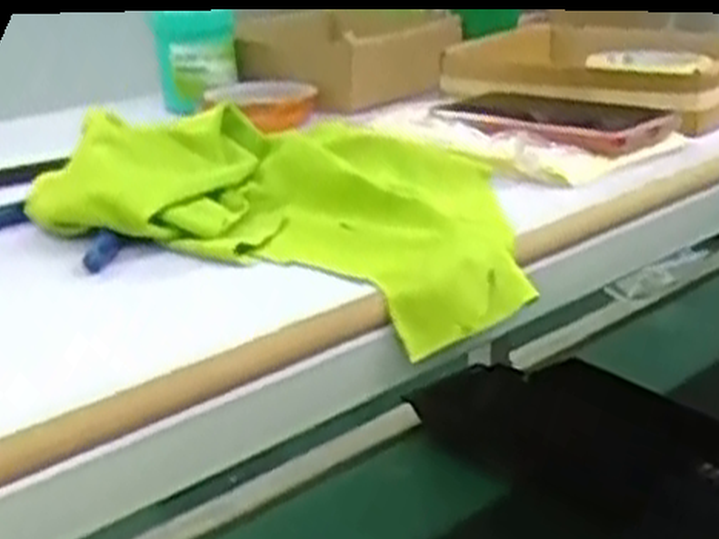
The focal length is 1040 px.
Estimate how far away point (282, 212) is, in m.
0.49
